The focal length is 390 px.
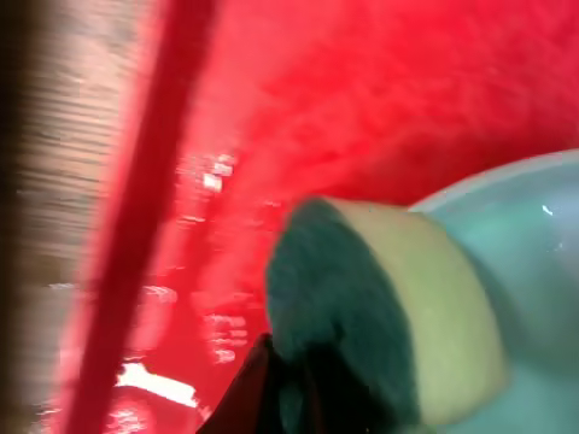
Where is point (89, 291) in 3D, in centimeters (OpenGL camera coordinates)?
(-6.8, -2.5, -13.3)

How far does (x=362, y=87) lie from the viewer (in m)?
0.117

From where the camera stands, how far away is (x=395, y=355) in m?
0.071

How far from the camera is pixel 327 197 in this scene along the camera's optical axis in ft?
0.396

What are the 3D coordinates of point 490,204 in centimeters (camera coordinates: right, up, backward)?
(5.5, 0.3, -10.7)

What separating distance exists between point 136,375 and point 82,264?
4.2cm

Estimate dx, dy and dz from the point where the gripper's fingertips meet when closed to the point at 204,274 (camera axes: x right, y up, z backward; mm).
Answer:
(-28, 15, -33)

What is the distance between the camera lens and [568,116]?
0.111m

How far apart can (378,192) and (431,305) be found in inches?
1.90

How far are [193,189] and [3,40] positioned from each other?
0.263 feet

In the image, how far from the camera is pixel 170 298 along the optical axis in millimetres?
130

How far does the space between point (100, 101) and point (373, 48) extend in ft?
0.287

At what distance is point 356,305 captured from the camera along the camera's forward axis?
0.246 ft

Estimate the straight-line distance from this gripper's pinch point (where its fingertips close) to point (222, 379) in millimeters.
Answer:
47

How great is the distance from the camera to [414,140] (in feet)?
0.375

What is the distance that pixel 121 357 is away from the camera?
0.134 meters

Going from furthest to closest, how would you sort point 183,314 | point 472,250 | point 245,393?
1. point 183,314
2. point 472,250
3. point 245,393

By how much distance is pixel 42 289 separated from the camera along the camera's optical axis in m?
0.135

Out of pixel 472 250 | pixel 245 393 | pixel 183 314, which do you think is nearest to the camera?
pixel 245 393

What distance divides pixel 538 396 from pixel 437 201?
64 mm

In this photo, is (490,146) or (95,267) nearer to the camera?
(490,146)

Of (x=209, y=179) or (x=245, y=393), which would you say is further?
(x=209, y=179)

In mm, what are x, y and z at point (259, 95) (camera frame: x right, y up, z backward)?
(-9, 37, -120)

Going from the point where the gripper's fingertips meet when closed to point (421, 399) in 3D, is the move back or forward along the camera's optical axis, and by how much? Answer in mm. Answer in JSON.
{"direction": "back", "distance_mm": 27}

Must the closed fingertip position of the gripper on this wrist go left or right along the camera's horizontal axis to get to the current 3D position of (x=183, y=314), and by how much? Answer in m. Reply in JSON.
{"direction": "left", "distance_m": 0.035}

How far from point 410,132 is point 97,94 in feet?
0.327
